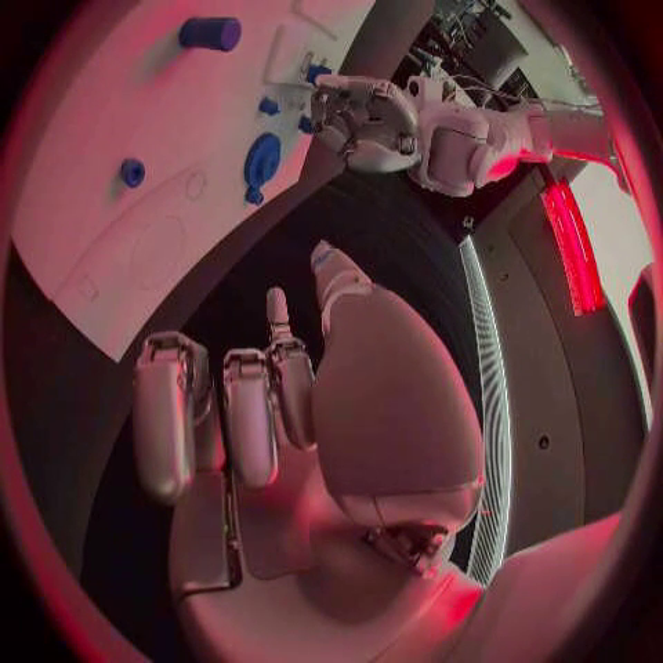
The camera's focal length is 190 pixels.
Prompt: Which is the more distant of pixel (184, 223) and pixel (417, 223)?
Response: I think pixel (417, 223).

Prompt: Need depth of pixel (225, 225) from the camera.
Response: I'd estimate 22.3 centimeters.

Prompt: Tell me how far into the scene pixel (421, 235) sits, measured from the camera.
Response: Around 163.5 centimeters.

